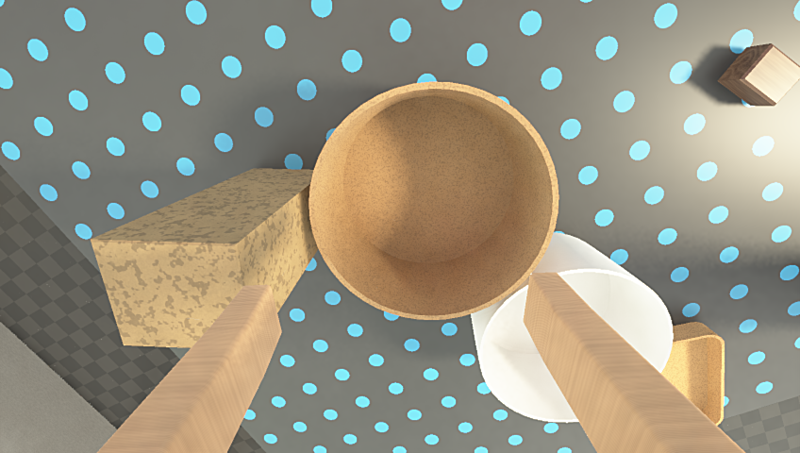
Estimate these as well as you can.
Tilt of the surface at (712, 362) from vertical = 0°
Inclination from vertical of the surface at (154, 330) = 90°
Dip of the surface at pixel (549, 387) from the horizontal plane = 87°
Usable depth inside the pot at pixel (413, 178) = 7 centimeters
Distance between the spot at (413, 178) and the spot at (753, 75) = 23 centimeters
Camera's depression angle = 70°
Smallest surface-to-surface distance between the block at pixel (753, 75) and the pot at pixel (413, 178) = 14 centimeters
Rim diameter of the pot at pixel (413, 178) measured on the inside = 14 centimeters
